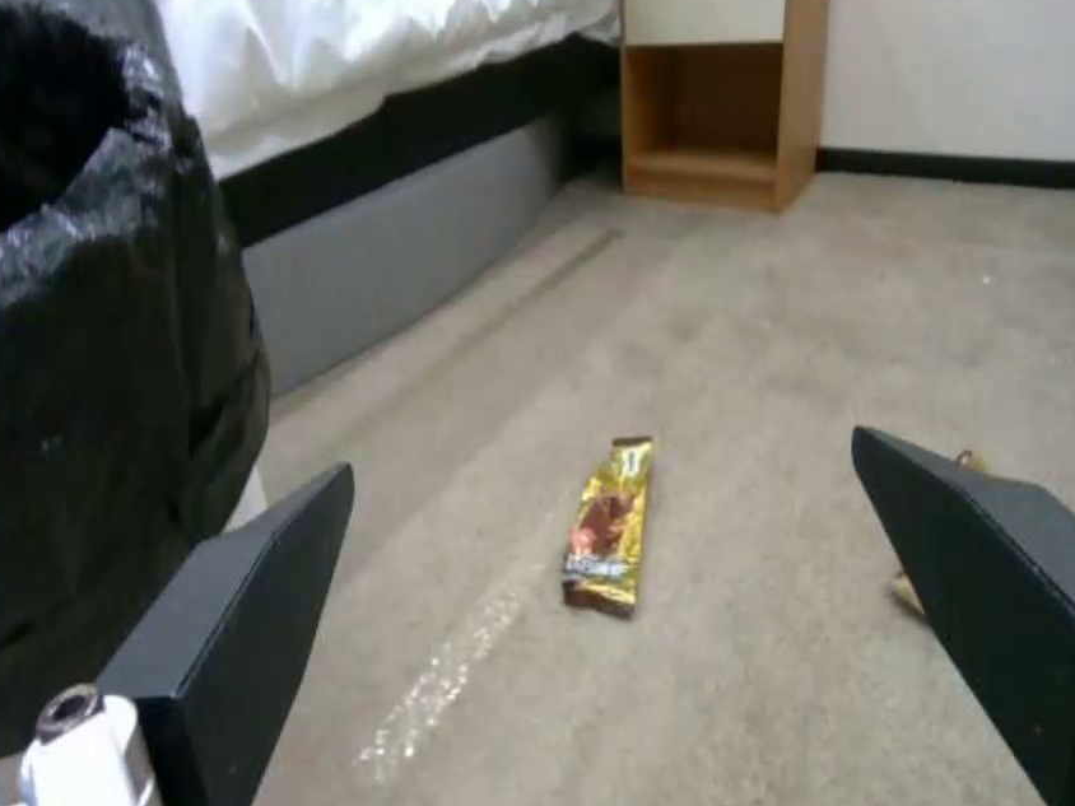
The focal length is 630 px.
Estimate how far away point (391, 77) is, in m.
0.949
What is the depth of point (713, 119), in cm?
166.6
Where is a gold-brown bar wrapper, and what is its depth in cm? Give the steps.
Pixel: (608, 531)
Opposite edges: (576, 520), (643, 528)
Apparent size = √((643 − 576)² + (528 − 520)²) = 67 px
Physical size ≈ 6.9 cm
Distance from the camera = focal length × physical size / apparent size = 630 × 6.9 / 67 = 64.9 cm
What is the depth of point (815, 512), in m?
0.659
